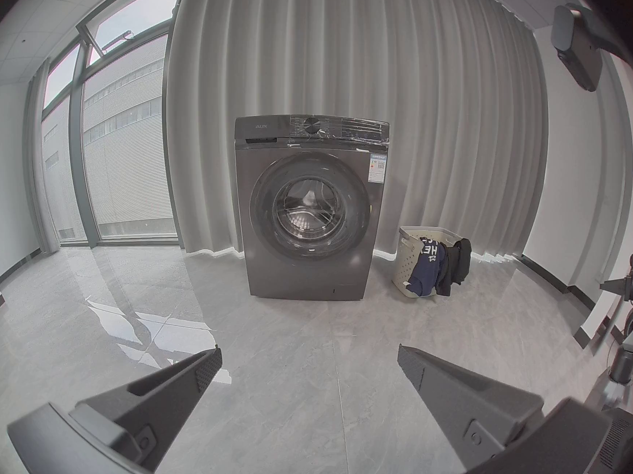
relative to the basket seen at (409, 243), is the washing machine seen at (309, 173) left or right in the picture?
A. right B. left
B
Horizontally in the photo, is the path from the washing machine seen at (309, 173) to the black garment seen at (457, 264) to the right or to the left?
A. left B. right
B
is a 30 cm opening between the fingers too small for the washing machine seen at (309, 173)?
A. No B. Yes
B
